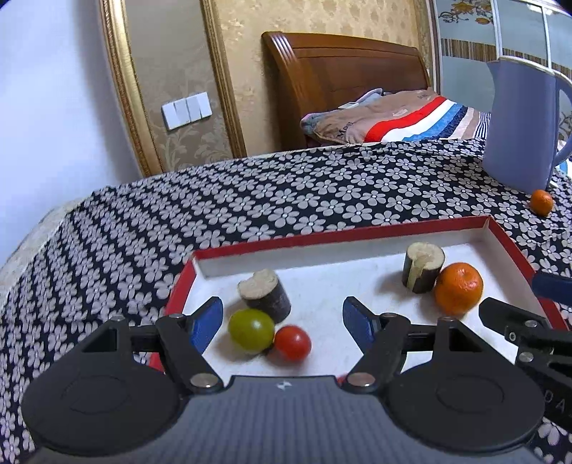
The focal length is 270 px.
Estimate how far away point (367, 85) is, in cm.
131.2
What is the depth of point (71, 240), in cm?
39.1
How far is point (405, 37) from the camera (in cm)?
163.5
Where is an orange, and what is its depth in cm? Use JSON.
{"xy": [459, 282], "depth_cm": 17.5}
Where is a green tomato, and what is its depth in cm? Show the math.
Position in the image: (251, 327)
Edges: (233, 313), (270, 345)
Apparent size = √((270 − 233)² + (345 − 313)²) = 49 px
True size ≈ 3.5 cm
Depth = focal length × true size / apparent size = 270 × 3.5 / 49 = 19.3 cm
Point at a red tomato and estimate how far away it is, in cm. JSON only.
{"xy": [292, 343], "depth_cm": 17.6}
